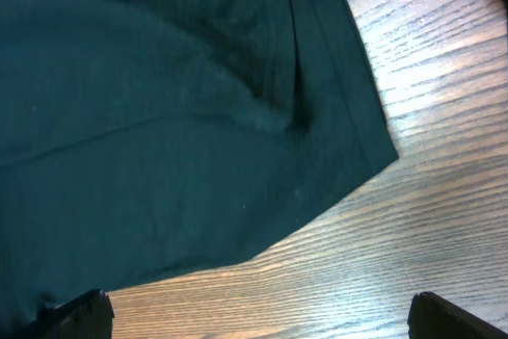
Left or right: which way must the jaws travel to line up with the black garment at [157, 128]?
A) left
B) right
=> A
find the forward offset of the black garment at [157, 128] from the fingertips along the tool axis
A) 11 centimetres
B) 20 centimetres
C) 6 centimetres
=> B
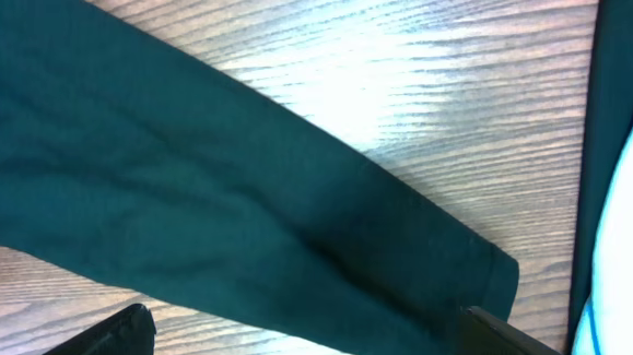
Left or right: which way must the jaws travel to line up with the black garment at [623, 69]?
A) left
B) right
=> B
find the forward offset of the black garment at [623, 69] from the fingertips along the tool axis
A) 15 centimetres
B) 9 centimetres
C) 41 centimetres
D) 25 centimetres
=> A
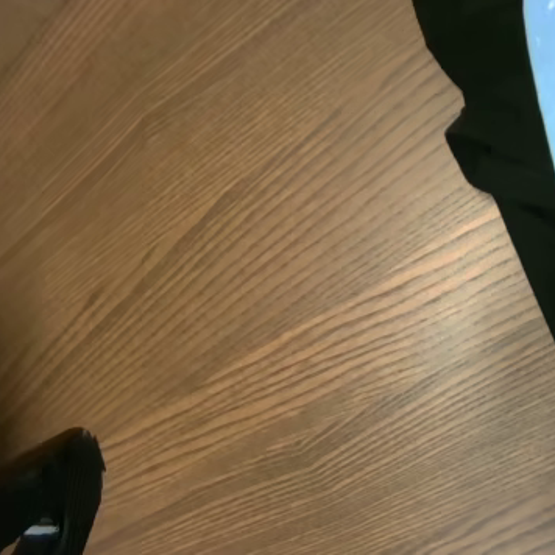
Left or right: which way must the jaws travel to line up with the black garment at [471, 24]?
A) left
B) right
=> B
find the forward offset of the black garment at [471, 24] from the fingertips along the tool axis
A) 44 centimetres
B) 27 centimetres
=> B
